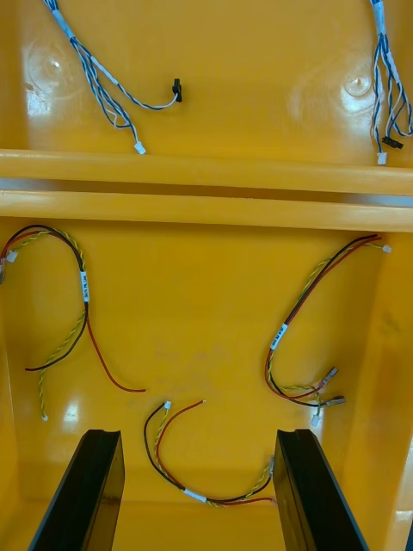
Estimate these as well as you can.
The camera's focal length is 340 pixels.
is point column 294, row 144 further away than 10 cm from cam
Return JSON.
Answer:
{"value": true}
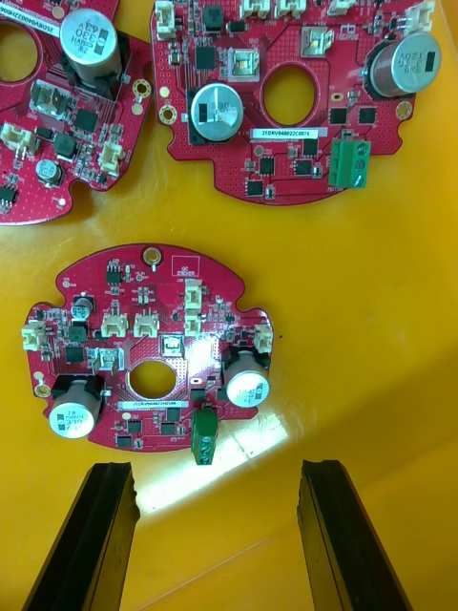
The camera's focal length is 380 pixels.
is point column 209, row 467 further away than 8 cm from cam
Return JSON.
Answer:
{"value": true}
